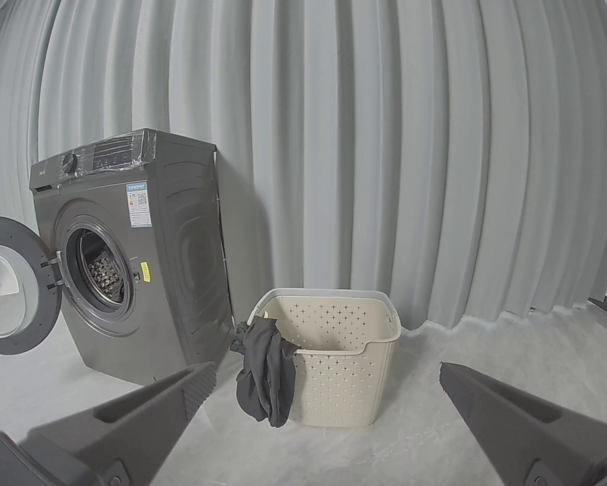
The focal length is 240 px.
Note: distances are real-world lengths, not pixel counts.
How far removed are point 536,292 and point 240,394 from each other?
145.6cm

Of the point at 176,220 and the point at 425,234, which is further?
the point at 425,234

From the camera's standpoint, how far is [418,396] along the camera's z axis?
0.693m

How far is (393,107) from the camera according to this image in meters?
0.791

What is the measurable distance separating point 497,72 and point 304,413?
4.674ft

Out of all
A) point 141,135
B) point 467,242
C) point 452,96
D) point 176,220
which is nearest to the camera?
point 141,135

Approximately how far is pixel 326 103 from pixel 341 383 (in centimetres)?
91.8

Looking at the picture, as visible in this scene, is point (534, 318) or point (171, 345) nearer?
point (171, 345)

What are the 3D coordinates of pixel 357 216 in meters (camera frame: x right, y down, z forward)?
(0.215, -0.105, 0.950)

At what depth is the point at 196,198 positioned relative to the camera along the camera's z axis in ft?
2.521

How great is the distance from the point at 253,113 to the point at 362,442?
1.215 m

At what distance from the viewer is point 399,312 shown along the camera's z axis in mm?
1033

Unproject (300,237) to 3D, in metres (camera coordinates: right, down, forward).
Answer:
(-0.015, -0.022, 1.036)

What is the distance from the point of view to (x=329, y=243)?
0.968m

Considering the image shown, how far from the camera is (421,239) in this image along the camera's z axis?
92.6 cm

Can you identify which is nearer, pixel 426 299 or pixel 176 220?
pixel 176 220

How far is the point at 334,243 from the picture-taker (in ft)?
3.139

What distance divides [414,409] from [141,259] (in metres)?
0.943

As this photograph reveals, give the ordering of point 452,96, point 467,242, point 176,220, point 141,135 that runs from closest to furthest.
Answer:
point 141,135, point 176,220, point 452,96, point 467,242

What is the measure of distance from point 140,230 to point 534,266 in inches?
62.58

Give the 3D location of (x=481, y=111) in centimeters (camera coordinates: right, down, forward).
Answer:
(68.5, -52.0, 72.5)

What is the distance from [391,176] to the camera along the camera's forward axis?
0.869m

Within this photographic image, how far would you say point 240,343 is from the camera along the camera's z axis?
59.6 centimetres
